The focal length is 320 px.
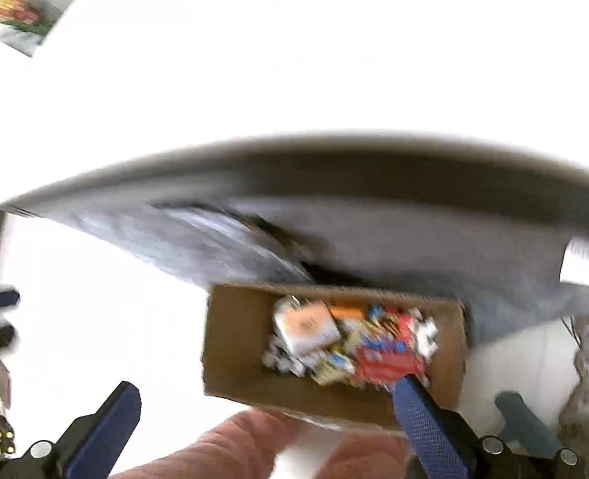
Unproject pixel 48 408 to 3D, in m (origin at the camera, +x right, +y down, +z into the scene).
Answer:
(-1.249, 0.798, 1.049)

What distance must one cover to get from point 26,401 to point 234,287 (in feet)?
5.635

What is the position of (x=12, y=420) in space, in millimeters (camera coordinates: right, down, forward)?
(-1829, 1070, 1137)

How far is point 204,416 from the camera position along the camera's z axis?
837 mm

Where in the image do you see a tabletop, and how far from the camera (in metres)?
(350,67), 0.091 metres

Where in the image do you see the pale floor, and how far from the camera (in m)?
(101, 329), 1.043 m

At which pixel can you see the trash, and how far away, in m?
(356, 344), 0.610 m

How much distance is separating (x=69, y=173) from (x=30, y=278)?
71.50 inches

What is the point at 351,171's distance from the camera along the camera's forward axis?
0.120 m

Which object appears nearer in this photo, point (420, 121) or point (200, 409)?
point (420, 121)

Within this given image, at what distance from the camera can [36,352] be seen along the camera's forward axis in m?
1.161

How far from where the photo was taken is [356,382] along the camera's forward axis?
0.582 m

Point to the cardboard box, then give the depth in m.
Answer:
(234, 344), 0.547 m

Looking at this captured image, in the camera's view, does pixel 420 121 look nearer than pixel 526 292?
Yes

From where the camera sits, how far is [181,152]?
0.116m

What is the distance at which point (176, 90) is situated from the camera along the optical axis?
11.6cm

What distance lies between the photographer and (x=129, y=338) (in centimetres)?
99.0

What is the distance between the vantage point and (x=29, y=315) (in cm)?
124.8

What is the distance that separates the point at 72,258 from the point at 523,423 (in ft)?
5.645

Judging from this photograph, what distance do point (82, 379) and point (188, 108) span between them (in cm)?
139.3

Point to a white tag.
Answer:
(585,260)

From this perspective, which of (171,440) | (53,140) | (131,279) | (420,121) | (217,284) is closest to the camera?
(420,121)
